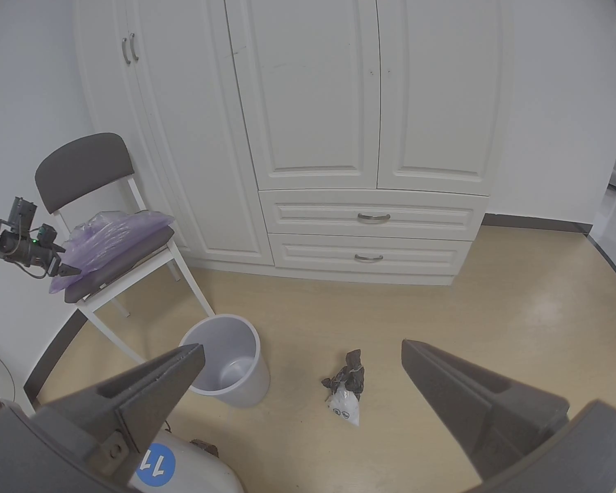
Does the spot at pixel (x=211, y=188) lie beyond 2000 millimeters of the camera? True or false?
false

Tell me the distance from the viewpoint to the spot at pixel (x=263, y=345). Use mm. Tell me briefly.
Roughly 732 millimeters from the viewpoint.

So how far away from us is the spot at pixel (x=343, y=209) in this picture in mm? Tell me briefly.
About 712 millimeters.

